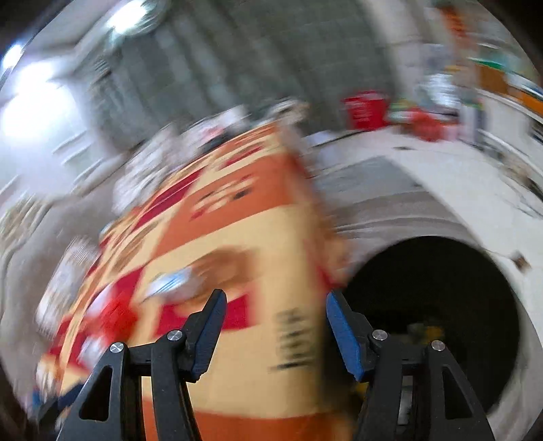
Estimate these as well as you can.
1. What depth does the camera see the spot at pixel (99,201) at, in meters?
1.332 m
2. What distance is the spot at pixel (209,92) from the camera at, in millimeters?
1472 mm
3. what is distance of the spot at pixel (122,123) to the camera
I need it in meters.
1.571 m
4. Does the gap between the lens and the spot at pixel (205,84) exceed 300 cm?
No
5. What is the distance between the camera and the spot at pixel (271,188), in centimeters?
37.3 cm
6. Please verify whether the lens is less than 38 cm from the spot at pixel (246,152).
No
